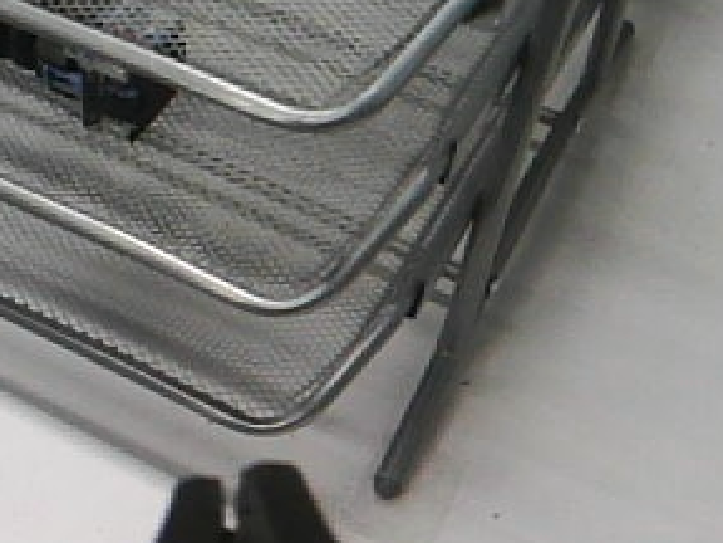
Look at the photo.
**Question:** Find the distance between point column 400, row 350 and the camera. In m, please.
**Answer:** 0.46m

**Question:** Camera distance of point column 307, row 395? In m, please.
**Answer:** 0.38m

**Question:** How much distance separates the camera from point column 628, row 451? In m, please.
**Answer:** 0.44m

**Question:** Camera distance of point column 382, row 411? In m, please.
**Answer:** 0.44m

